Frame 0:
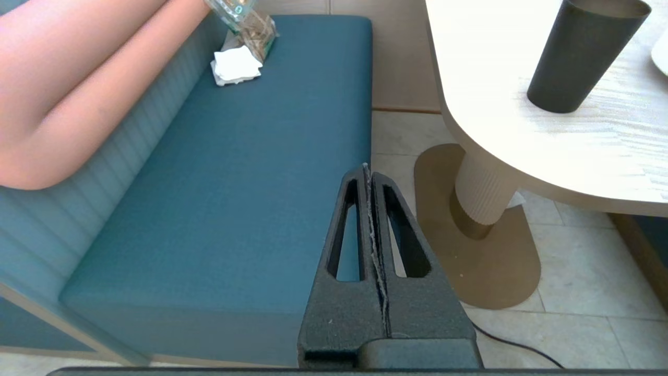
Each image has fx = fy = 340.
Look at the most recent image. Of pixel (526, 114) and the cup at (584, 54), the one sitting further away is pixel (526, 114).
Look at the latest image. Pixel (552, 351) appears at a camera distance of 98.7 centimeters.
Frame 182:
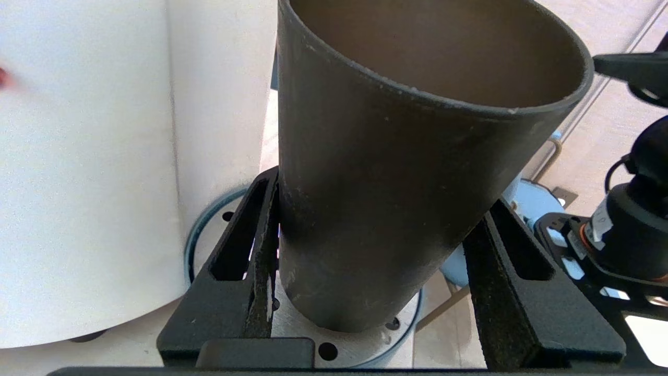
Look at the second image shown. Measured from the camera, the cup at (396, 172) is 7.3 centimeters away.
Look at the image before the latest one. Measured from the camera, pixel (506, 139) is 38.6 centimeters away.
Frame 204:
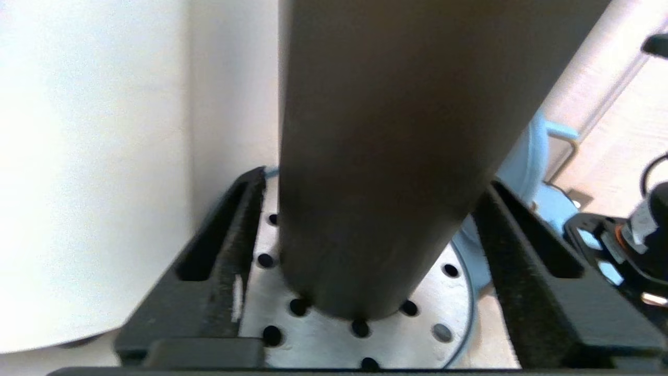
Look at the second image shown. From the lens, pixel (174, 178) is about 15.7 centimeters away.
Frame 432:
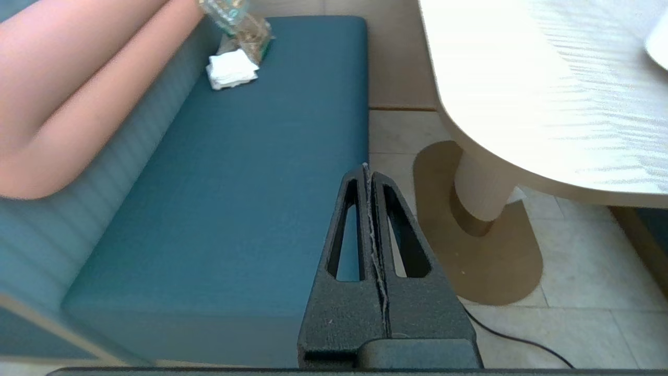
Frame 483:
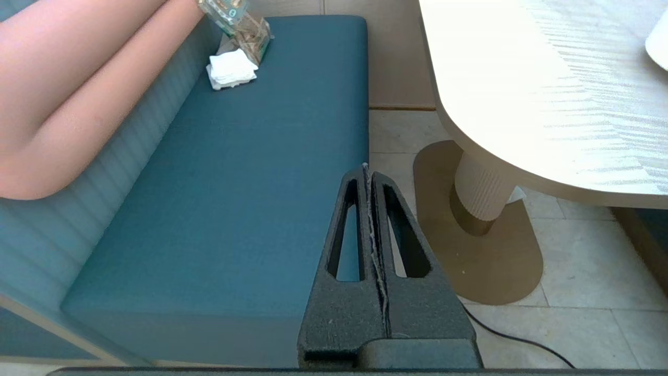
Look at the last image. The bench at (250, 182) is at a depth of 76.7 centimeters.
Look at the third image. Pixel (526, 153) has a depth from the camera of 57.0 centimeters.
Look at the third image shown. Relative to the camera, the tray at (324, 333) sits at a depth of 12.4 centimeters.
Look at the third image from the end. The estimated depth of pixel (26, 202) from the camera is 11.1 centimeters.
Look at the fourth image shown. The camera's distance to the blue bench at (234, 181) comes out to 77.2 centimeters.
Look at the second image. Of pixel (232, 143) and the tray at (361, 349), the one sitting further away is pixel (232, 143).
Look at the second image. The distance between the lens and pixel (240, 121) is 18.9 centimeters.
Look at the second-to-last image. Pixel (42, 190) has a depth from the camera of 51.9 centimeters.
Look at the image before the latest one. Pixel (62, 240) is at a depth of 60.7 centimeters.
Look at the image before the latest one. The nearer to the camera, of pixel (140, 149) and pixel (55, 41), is pixel (55, 41).
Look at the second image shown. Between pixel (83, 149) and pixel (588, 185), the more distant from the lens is pixel (588, 185).
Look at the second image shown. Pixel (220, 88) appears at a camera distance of 15.8 centimeters.
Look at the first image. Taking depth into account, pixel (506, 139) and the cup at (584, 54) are 11.7 centimeters apart.
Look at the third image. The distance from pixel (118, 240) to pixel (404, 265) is 11.5 centimeters.
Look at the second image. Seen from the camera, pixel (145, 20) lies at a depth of 11.3 centimeters.
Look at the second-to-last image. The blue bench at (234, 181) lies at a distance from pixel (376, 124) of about 105.0 centimeters.
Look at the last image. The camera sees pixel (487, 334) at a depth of 100.9 centimeters.
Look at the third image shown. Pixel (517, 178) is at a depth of 60.1 centimeters.
